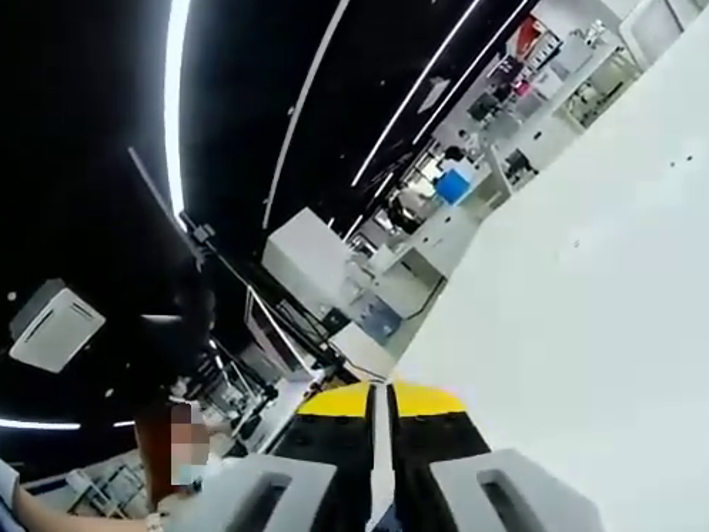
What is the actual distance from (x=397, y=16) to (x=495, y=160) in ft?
7.52

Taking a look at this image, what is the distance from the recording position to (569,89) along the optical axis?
1.47 m

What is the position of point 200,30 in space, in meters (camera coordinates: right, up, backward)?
(-1.096, 1.541, -1.352)

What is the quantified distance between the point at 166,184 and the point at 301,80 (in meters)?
1.61

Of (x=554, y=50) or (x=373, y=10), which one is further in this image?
(x=554, y=50)

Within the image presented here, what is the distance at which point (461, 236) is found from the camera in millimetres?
2646

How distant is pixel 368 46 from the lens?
2754mm

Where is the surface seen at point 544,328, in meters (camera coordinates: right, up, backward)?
(0.228, -0.080, -0.308)

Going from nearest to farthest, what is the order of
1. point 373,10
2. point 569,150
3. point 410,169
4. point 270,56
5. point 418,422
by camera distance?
point 418,422
point 569,150
point 270,56
point 373,10
point 410,169

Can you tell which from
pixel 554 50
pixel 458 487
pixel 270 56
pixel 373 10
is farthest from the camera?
pixel 554 50

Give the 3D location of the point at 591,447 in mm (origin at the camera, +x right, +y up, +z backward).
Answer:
(165, -137, -136)

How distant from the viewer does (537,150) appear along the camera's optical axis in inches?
69.33

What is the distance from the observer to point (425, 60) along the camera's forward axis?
3632 millimetres

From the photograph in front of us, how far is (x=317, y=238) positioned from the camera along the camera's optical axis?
4728 mm

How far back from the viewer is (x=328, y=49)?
96.98 inches

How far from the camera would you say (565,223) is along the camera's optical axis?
434mm

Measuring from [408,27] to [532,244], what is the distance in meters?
3.68

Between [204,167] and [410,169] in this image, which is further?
[410,169]

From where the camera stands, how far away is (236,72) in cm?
191.5

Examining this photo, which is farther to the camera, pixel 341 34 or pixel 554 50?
pixel 554 50

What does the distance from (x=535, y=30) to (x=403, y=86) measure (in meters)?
2.49

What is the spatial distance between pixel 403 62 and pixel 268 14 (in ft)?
7.90

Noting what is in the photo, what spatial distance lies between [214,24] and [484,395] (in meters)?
2.38
